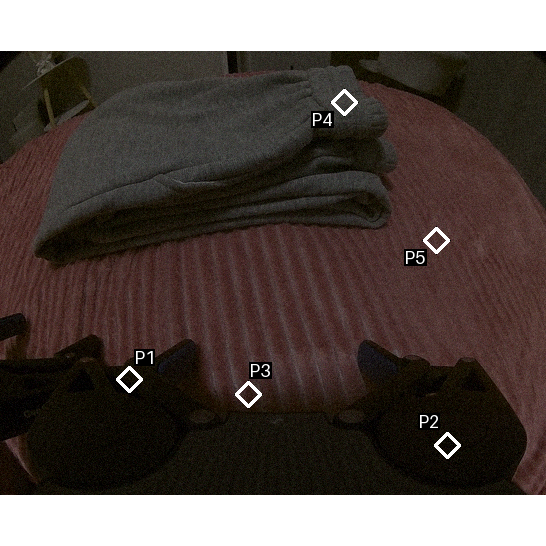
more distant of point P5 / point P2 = point P5
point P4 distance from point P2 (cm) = 23
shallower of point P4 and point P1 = point P1
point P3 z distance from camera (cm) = 15
